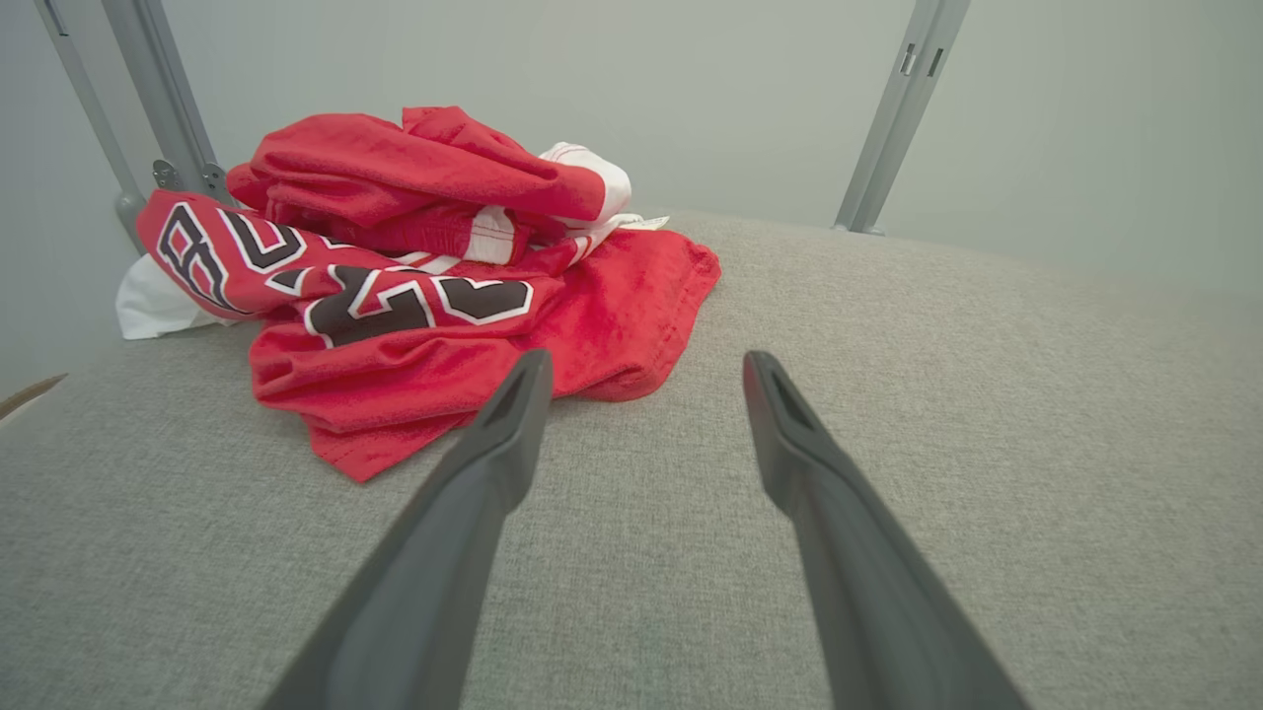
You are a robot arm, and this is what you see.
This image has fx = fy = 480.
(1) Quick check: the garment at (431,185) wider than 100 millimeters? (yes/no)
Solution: No
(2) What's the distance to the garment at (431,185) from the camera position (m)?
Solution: 0.208 meters
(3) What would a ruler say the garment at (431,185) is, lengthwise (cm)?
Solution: 17.6 centimeters
